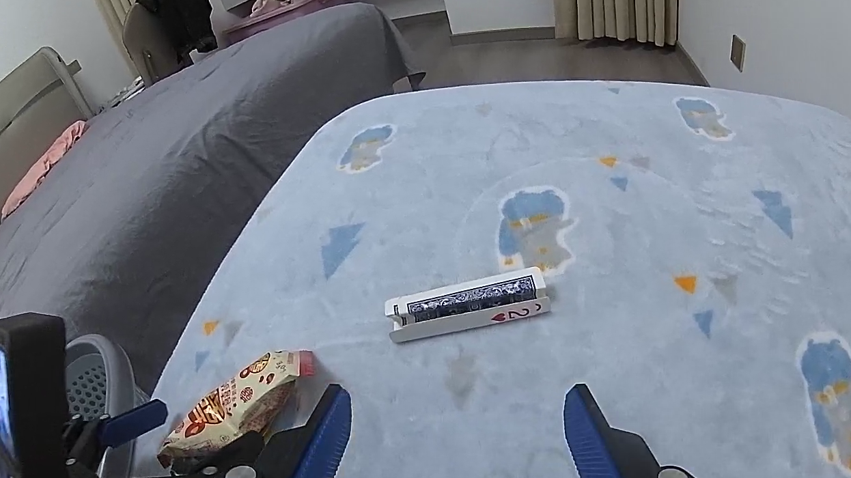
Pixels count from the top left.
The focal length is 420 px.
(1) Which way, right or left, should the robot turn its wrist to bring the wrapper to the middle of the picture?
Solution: Left.
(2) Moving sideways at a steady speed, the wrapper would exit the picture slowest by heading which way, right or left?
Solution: Right.
